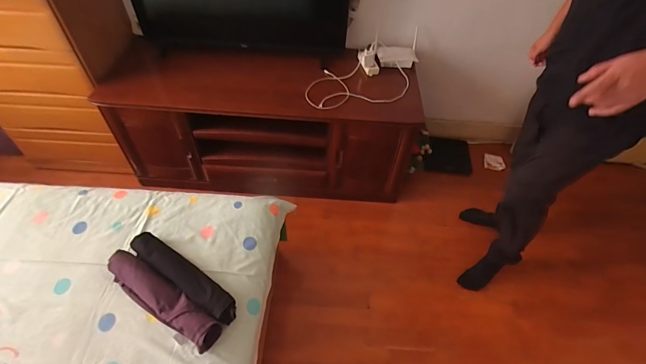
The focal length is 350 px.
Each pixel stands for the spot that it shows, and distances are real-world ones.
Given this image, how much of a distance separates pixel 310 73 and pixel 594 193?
5.337 ft

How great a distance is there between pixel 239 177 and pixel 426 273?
1.015 m

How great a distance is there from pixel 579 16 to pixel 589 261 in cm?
121.9

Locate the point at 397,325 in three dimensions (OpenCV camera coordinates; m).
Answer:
(0.309, 0.598, 1.444)

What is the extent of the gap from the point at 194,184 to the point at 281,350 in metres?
0.926

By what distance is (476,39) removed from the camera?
168.2 cm

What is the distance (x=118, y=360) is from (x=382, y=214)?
49.00 inches

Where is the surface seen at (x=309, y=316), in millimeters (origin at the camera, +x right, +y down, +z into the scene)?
(-57, 570, 1478)

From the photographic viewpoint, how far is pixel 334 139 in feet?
4.951

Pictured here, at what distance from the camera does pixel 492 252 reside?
59.15 inches

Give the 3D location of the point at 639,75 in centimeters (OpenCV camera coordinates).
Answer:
(57.4, -19.3, 63.0)

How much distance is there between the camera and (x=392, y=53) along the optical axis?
1.594 metres

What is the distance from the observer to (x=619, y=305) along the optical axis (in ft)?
5.031

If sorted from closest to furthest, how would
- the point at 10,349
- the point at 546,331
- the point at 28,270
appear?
the point at 10,349, the point at 28,270, the point at 546,331

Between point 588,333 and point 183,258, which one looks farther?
point 588,333

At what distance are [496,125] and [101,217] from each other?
1922mm

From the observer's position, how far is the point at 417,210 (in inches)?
70.40

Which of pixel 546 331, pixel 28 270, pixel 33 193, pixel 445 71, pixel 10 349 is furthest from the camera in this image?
pixel 445 71

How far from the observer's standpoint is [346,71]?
62.89 inches

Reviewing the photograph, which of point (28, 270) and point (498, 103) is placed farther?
point (498, 103)

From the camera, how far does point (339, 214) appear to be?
1779 mm

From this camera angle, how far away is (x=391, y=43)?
163.3 cm

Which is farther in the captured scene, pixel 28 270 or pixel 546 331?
pixel 546 331
